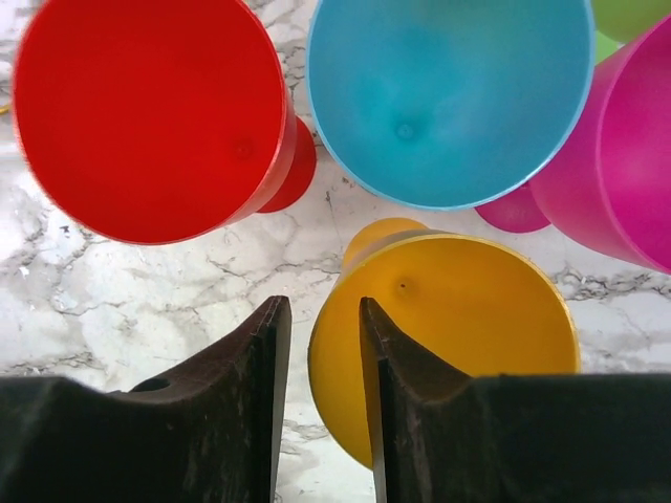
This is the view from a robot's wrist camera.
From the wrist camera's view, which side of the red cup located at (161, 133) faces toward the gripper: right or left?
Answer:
Right.
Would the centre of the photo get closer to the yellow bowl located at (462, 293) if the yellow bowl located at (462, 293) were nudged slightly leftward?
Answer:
Yes.
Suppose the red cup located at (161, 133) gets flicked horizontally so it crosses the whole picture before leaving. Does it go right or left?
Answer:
Right.
